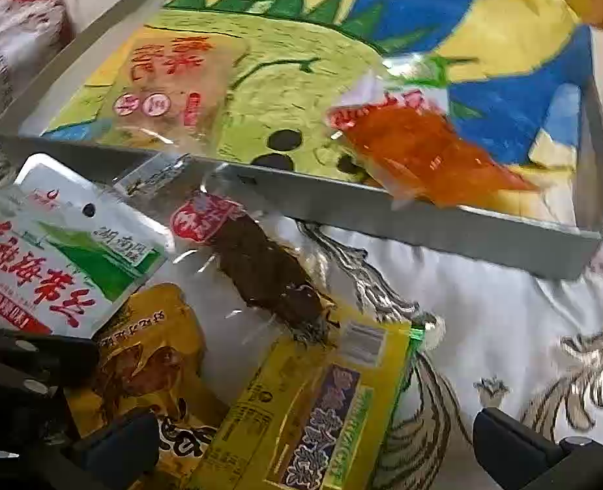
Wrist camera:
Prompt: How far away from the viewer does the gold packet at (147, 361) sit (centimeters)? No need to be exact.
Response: Seen from the camera, the gold packet at (147, 361) lies at a depth of 18 centimetres.

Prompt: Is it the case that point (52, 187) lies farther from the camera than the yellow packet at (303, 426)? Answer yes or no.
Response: yes

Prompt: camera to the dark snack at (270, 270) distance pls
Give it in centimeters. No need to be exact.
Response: The range from the camera to the dark snack at (270, 270) is 18 centimetres.

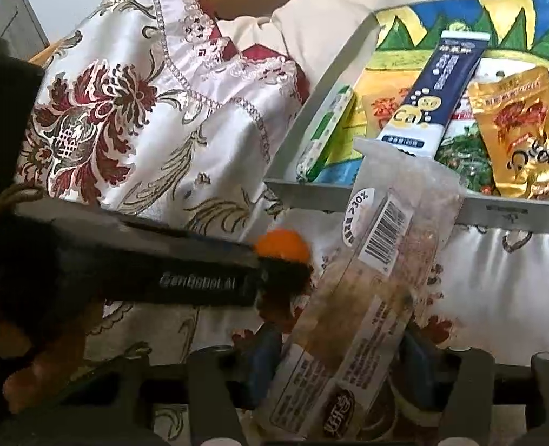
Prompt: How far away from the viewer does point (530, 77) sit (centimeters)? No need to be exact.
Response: Seen from the camera, point (530, 77) lies at a depth of 22 centimetres.

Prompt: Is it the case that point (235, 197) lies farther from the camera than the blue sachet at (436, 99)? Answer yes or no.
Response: yes

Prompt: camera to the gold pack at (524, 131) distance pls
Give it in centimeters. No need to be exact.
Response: The range from the camera to the gold pack at (524, 131) is 21 centimetres.

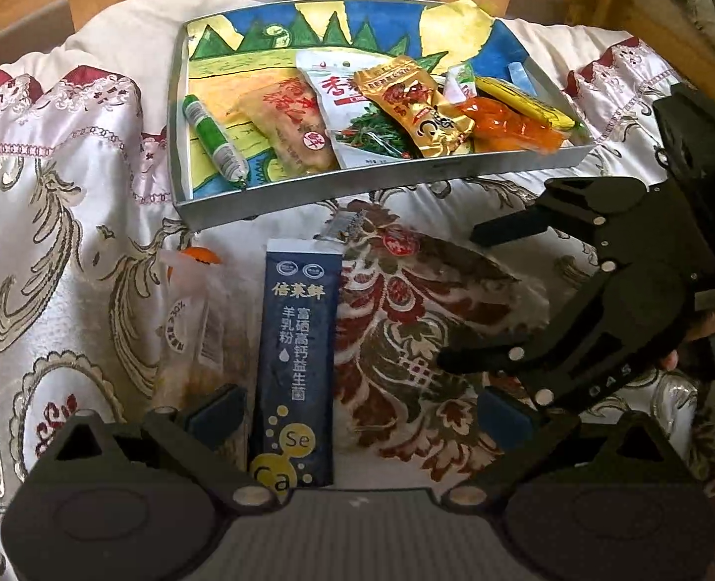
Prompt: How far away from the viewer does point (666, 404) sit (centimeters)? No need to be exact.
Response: Seen from the camera, point (666, 404) lies at a depth of 16 centimetres.

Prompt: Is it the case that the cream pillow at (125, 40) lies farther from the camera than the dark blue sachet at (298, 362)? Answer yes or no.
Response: yes

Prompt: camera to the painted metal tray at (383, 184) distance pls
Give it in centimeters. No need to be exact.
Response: The range from the camera to the painted metal tray at (383, 184) is 25 centimetres.

